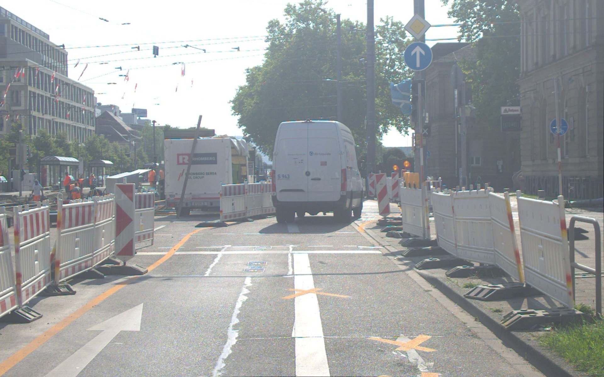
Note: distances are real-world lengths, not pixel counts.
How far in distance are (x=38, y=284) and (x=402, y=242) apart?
1049cm

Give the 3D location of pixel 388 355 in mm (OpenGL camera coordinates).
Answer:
(705, -1346, -8552)

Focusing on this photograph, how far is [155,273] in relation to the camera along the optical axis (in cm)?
1497

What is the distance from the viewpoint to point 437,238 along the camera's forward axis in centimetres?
1991

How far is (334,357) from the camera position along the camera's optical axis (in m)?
8.49

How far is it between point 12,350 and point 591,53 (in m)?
37.4

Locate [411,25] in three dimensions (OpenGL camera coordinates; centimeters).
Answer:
(225, 319, -2180)

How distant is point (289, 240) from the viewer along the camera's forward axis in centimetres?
2135

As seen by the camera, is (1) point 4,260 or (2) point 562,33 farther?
(2) point 562,33

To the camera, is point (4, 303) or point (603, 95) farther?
point (603, 95)

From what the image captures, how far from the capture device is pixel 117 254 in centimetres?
1595

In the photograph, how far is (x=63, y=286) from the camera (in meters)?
12.6

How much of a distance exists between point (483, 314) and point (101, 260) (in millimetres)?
6085

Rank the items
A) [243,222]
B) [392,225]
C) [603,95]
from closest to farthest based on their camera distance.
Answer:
[392,225] < [243,222] < [603,95]

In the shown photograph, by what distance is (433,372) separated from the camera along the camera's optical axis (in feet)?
26.6

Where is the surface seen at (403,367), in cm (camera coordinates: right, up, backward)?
(77, -135, -799)

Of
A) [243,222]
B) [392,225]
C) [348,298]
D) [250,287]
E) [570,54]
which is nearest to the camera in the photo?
[348,298]

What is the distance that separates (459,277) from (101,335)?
5.37 meters

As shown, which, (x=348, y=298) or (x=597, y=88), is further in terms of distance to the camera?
(x=597, y=88)

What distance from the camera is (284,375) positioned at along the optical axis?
7.77 m

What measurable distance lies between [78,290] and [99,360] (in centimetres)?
443

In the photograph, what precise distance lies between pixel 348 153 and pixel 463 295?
15.1 m

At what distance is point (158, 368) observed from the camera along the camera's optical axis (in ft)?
26.3
